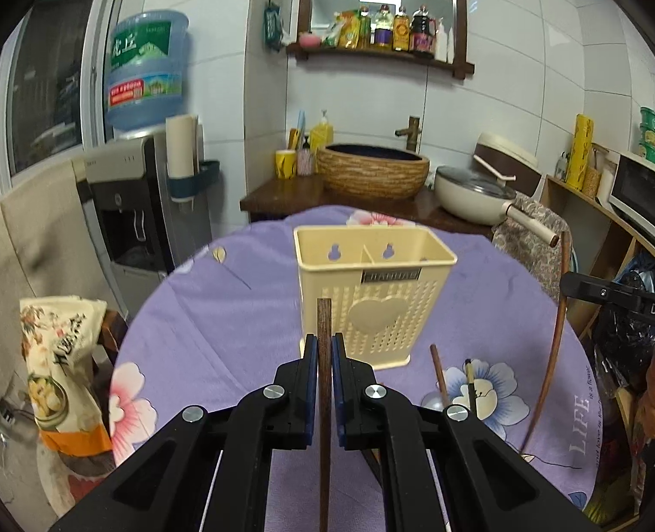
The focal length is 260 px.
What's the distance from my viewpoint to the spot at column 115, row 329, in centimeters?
Its depth is about 29.3 cm.

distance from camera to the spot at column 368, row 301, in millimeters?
Roughly 222 mm.

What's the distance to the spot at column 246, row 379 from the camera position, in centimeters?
26.8 cm.

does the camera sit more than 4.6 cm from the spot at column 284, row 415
yes

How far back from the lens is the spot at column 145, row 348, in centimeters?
The camera is 28.0 cm from the spot at column 145, row 348.

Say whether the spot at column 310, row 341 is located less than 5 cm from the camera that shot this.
no

